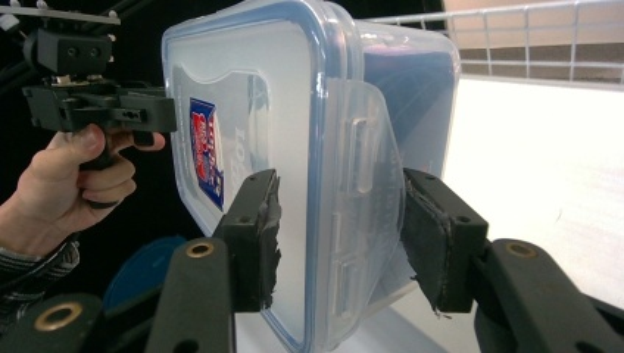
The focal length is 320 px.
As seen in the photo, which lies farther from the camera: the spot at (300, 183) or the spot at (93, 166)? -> the spot at (93, 166)
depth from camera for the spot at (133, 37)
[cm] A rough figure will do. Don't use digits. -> one hundred one centimetres
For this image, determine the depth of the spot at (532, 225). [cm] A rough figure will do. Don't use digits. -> thirty-four centimetres
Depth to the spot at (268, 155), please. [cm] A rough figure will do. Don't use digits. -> twelve centimetres
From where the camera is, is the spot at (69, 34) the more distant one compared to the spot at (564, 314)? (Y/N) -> Y
